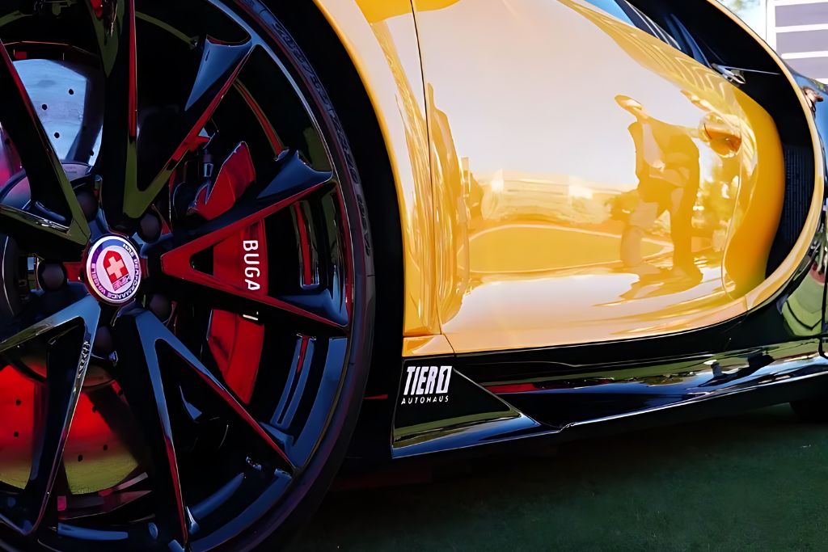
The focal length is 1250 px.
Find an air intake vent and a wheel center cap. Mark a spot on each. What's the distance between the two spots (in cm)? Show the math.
Air intake vent: at (792, 202), depth: about 232.4 cm
Wheel center cap: at (113, 269), depth: about 152.2 cm
Gap across the image: about 107.4 cm
Depth gap = 232.4 - 152.2 = 80.2 cm
Total distance = sqrt(gap across the image^2 + depth gap^2) = sqrt(107.4^2 + 80.2^2) = 134.0 cm
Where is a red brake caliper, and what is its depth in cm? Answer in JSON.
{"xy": [234, 271], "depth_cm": 170.1}
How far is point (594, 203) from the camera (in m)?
1.914
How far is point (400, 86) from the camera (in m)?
1.711
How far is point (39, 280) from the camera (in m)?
1.506
